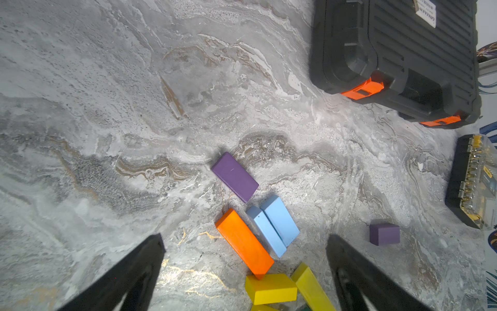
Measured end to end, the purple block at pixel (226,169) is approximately 6 centimeters.
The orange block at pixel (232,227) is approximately 3 centimeters in width.
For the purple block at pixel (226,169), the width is 3 centimeters.
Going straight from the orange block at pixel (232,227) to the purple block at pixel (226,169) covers 7 centimeters.
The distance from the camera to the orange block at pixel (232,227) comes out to 21 centimeters.
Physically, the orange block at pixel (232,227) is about 9 centimeters in length.
